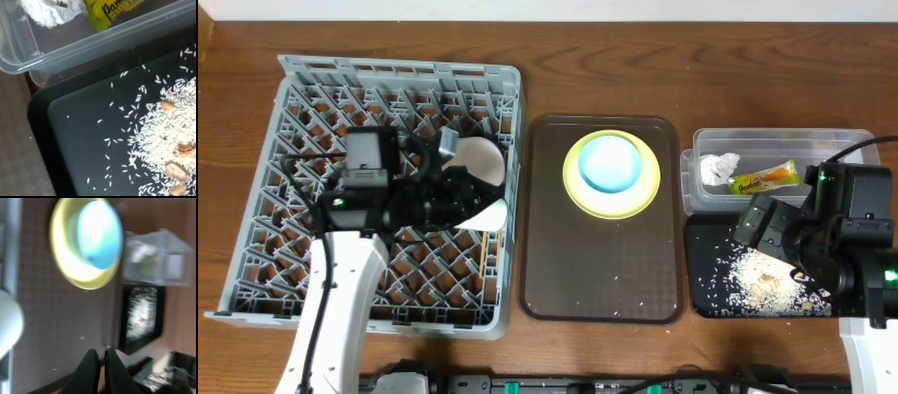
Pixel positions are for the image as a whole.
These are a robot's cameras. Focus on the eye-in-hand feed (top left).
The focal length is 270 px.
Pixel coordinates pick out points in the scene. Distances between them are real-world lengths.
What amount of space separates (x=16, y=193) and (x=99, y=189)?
0.330 feet

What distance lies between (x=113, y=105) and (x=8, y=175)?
5.93 inches

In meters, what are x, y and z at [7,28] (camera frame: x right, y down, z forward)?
(-0.088, -0.068, 0.265)

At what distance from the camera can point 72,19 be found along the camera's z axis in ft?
1.053

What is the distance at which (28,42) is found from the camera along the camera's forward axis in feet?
1.050

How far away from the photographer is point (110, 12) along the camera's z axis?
301mm

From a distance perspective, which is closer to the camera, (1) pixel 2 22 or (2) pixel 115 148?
(1) pixel 2 22

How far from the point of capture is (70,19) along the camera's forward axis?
12.22 inches

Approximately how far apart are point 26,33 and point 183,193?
255 mm

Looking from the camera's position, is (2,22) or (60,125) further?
(60,125)

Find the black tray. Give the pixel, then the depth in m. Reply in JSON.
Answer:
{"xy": [75, 180], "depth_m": 0.312}

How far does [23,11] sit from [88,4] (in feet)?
0.262

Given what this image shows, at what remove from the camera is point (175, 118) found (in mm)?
302

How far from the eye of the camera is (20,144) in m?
0.322

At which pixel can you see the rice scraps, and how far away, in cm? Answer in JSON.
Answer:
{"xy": [193, 136], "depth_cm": 29.8}

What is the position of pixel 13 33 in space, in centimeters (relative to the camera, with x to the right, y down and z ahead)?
(-9.2, -6.9, 29.4)

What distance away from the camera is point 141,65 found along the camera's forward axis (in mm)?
310

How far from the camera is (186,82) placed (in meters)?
0.303
